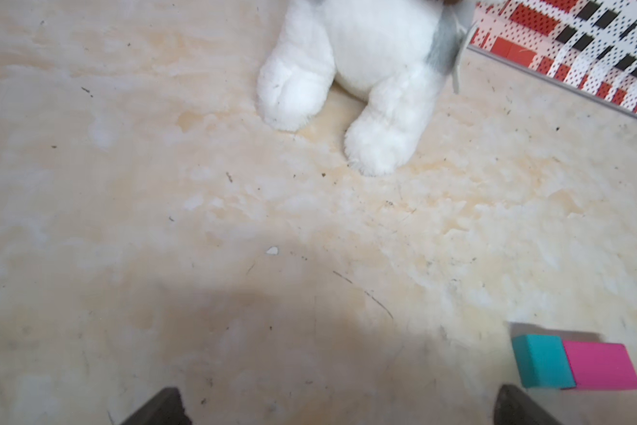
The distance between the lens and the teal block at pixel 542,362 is 21.0 cm.
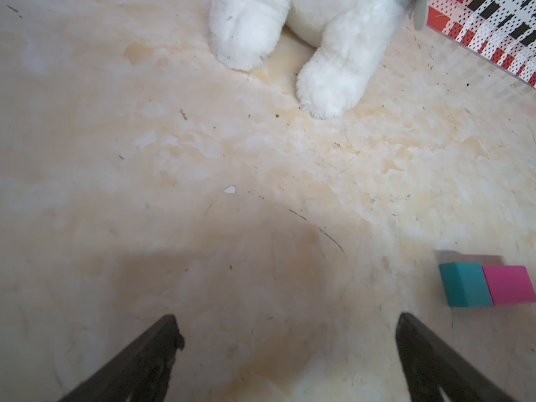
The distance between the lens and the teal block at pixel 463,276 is 17.2 cm.
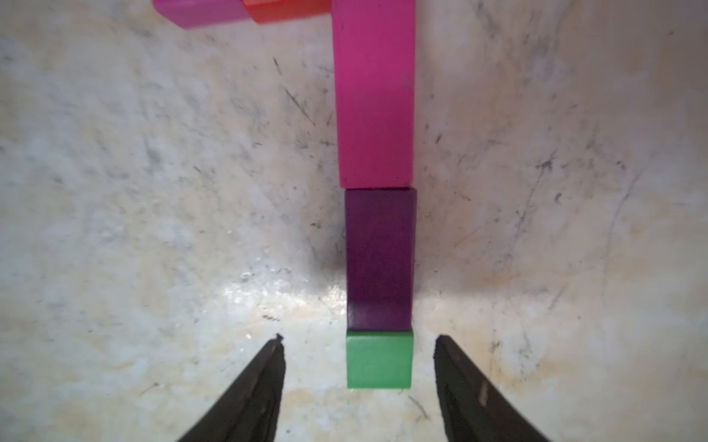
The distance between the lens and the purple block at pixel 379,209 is 10.0 cm.
